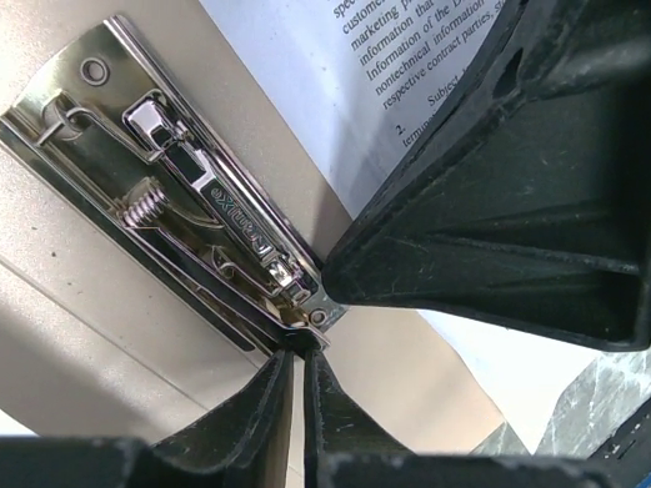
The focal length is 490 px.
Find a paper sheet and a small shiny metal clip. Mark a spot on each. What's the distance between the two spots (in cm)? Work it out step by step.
Paper sheet: at (356, 74), depth ≈ 12.3 cm
Small shiny metal clip: at (100, 124), depth ≈ 10.4 cm
Gap across the image ≈ 6.0 cm
Depth gap = 12.3 − 10.4 = 1.9 cm
Total distance = √(gap across the image² + depth gap²) = √(6.0² + 1.9²) = 6.3 cm
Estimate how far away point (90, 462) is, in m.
0.03
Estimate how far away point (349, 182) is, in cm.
13.5
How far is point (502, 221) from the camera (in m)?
0.10
